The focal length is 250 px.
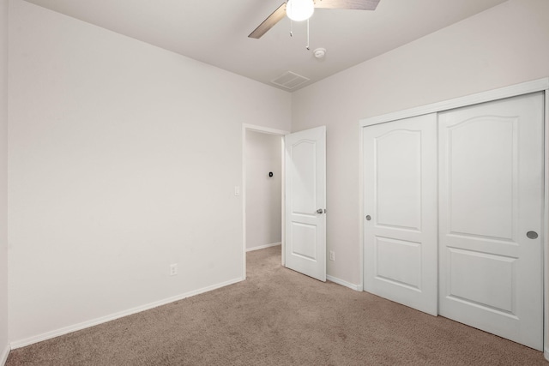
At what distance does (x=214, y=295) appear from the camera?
2928 mm

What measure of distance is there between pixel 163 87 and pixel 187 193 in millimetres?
1197

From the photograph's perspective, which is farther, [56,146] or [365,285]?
[365,285]

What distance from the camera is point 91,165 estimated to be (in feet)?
7.55

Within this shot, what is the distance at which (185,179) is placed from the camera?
2.89m

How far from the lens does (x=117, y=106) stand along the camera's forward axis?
8.02 feet

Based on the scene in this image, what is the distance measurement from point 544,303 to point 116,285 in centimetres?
364

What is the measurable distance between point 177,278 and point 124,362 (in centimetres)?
101

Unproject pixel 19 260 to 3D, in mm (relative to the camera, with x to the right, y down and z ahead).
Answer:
(-2033, 615, 1999)

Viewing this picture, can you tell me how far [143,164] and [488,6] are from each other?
342 centimetres

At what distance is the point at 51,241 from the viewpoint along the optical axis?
6.98 feet

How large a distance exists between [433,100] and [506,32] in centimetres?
68

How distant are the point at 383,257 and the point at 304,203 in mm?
1233

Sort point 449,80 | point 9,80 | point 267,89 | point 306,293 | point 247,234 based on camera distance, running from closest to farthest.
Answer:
point 9,80, point 449,80, point 306,293, point 267,89, point 247,234

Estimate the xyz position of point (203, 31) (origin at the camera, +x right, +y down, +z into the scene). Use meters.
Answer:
(-0.68, -1.46, 2.41)

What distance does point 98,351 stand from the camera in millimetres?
1971

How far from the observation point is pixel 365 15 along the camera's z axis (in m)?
2.17

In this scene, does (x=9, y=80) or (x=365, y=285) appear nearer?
(x=9, y=80)

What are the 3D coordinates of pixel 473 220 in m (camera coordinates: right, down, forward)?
(1.79, 0.34, 2.26)

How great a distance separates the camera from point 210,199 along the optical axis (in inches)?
122

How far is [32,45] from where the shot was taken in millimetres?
2049

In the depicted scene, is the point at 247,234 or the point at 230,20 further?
the point at 247,234

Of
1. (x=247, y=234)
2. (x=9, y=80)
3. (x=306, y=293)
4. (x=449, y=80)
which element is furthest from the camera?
(x=247, y=234)
